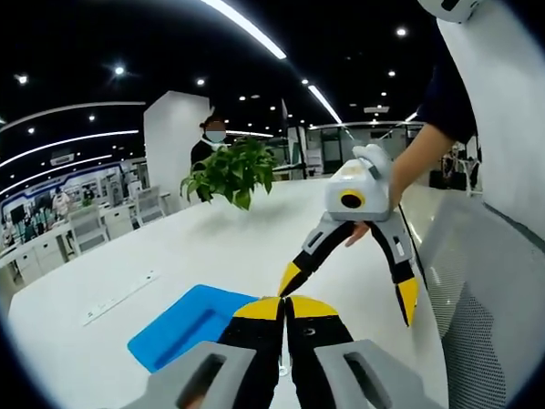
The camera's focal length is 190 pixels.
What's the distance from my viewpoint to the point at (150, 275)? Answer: Around 40.0 cm.
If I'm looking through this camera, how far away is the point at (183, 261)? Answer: Around 46.9 cm.
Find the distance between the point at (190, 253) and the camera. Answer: Around 51.8 cm.
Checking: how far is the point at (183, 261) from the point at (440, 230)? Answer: Around 62.4 cm.
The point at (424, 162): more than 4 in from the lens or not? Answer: Yes.
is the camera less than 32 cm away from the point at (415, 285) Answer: Yes.
